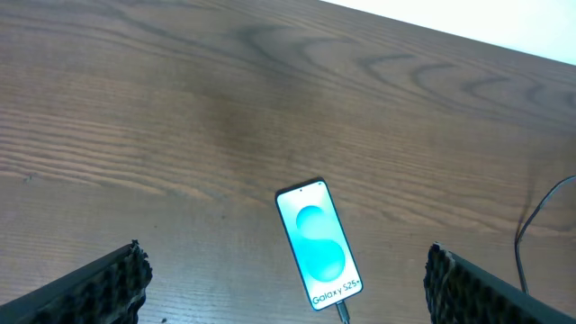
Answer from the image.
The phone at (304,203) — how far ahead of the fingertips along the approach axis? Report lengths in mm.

Along the gripper's pointing direction, the phone at (304,203) lies ahead of the fingertips by 262 millimetres.

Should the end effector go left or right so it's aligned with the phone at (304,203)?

The side of the gripper that the phone at (304,203) is on is the right.

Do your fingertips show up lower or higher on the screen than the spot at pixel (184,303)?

The fingertips are higher in the photo.

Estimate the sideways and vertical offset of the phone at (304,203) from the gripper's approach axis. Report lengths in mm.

In gripper coordinates, pointing the fingers straight at the phone at (304,203) calls for a shift of 19 millimetres right and 154 millimetres down.

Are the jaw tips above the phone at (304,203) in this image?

No.

